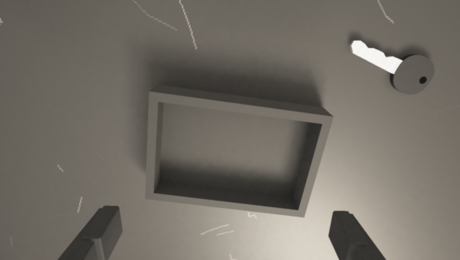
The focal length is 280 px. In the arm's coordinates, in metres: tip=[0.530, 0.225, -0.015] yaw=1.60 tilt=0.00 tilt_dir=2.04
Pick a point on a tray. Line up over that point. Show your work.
Tray: at (233, 150)
Spot straight below the gripper: (227, 149)
Offset right in the picture ≈ 0.004 m
Offset up in the picture ≈ -0.001 m
Picture right, in the arm's axes = (cos(yaw), sin(yaw)) = (cos(1.60), sin(1.60)) = (-0.029, 1.000)
Picture up, in the arm's axes = (-sin(yaw), cos(yaw)) = (-1.000, -0.029)
Move = offset right · picture right + offset up · picture up = 0.004 · (-0.029, 1.000) + (-0.001) · (-1.000, -0.029) = (0.001, 0.004) m
Target = tip + move = (0.530, 0.225) + (0.001, 0.004) = (0.531, 0.229) m
Length of the move = √(0.001² + 0.004²) = 0.004 m
Lined up before the move (within 0.02 m)? 0.004 < 0.02, so yes
